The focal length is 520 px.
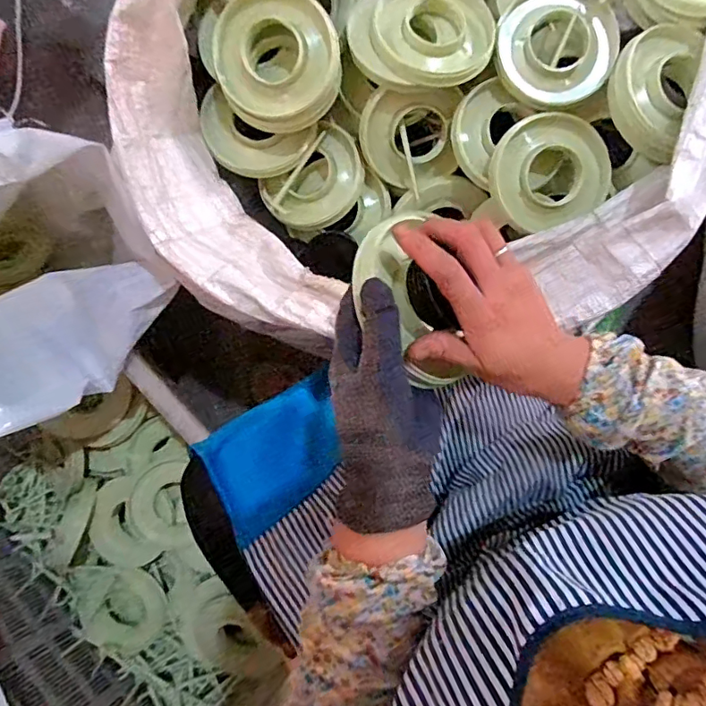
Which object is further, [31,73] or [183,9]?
[31,73]

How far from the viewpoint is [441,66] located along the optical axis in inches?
21.74

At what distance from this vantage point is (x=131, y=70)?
19.70 inches

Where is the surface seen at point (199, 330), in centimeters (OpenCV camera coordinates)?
(-26.4, -4.4, 92.9)

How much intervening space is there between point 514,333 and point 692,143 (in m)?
0.289

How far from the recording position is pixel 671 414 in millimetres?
354

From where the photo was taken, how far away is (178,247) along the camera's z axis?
1.728 feet

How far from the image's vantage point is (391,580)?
0.331 metres

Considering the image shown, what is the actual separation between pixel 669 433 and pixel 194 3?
25.11 inches

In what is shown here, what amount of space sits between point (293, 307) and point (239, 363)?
45.1cm

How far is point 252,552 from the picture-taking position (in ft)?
1.510

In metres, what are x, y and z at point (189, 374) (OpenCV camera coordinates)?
(-0.294, 0.033, 0.979)

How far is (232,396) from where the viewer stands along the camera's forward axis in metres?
0.981

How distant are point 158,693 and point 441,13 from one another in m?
1.026

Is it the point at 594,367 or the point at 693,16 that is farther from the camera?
the point at 693,16

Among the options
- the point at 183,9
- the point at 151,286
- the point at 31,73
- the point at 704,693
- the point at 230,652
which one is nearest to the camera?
the point at 704,693

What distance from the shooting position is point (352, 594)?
0.324 meters

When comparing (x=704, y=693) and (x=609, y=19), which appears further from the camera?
(x=609, y=19)

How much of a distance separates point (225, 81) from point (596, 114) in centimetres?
41.6

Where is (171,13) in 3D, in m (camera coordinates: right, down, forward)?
(-0.174, -0.327, 0.485)

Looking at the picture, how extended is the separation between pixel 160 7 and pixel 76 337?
0.429m

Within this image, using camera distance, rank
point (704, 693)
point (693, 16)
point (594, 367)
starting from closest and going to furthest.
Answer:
1. point (704, 693)
2. point (594, 367)
3. point (693, 16)

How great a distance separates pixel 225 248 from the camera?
1.824 ft
